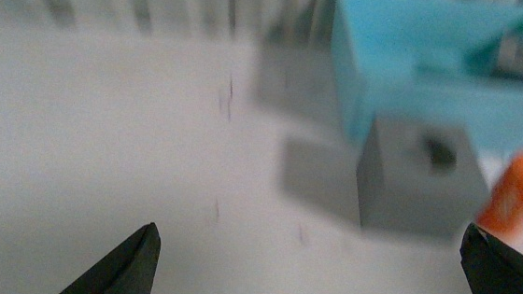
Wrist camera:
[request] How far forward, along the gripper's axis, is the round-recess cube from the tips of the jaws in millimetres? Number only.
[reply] 202
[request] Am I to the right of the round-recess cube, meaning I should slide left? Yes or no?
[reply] no
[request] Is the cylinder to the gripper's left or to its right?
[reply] right
